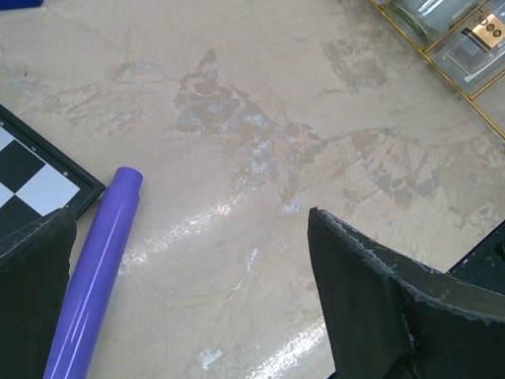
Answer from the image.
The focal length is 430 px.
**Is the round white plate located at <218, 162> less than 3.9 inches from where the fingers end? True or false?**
I can't answer that: there isn't a round white plate in the photo.

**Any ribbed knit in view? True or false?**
False

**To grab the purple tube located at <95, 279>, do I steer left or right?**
Left

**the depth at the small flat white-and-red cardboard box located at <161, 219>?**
I don't see the small flat white-and-red cardboard box anywhere in the frame.

